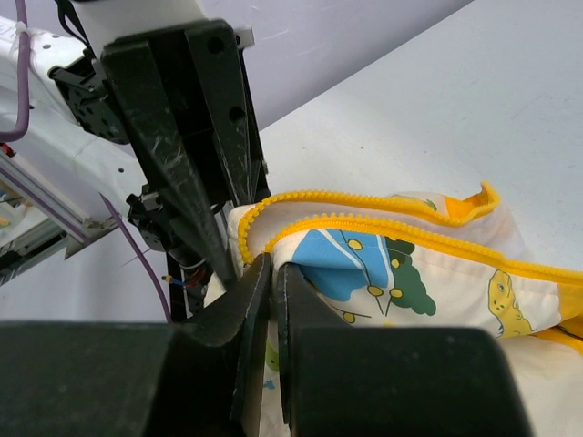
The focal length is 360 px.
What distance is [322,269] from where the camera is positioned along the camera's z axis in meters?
0.131

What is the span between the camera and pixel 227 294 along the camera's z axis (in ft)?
0.326

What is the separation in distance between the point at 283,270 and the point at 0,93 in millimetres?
425

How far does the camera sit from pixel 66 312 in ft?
2.082

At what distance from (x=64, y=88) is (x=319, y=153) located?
0.408 metres

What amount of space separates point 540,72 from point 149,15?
1.877 ft

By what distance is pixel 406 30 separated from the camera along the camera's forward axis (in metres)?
0.787

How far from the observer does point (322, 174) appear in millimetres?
581

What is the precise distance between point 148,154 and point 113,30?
0.058 m

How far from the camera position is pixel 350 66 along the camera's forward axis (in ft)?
2.609

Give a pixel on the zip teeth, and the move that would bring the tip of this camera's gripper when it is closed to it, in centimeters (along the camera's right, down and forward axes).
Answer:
(383,223), offset (4.3, -1.7, -0.5)

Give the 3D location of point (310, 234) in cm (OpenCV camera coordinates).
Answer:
(0.7, 0.4, 13.5)

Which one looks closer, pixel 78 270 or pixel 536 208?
pixel 536 208

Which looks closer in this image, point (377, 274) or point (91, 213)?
point (377, 274)

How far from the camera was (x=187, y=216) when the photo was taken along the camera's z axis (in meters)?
0.171

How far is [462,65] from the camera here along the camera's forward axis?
24.39 inches

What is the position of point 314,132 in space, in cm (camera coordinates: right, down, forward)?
(4.3, -17.4, 67.9)

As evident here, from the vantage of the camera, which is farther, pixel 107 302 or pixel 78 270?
pixel 78 270
